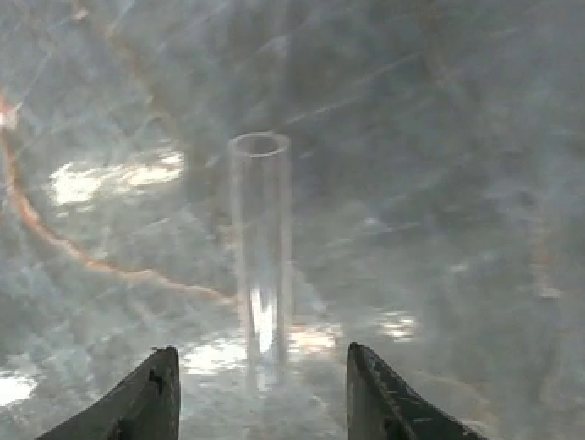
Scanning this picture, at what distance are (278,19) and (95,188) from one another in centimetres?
6.0

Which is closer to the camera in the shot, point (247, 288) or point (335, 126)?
point (335, 126)

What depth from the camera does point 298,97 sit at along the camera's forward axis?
0.499 ft

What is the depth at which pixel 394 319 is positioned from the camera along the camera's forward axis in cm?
18.2

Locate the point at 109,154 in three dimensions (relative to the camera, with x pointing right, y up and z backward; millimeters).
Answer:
(-44, 15, -159)

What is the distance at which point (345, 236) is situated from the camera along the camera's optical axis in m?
0.170

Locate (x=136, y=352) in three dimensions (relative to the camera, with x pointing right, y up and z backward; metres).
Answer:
(-0.046, -0.039, -0.189)

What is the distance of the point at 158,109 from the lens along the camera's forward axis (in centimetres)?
15.4

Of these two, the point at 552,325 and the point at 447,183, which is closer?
the point at 447,183

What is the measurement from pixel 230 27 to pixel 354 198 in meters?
0.050

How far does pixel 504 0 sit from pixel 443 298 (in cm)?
7.6

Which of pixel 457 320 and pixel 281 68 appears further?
pixel 457 320

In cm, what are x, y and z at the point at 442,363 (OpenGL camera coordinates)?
(4.3, -4.1, -19.0)

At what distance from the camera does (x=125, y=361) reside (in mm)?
191

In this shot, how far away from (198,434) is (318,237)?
0.268 feet

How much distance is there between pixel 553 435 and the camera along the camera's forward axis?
205 mm

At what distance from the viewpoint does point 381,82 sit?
0.493ft

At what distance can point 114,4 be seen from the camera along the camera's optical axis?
0.143 m

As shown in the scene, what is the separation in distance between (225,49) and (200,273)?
5.9 cm

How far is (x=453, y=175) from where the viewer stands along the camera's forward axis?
161 mm

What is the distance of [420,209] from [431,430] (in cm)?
7.9
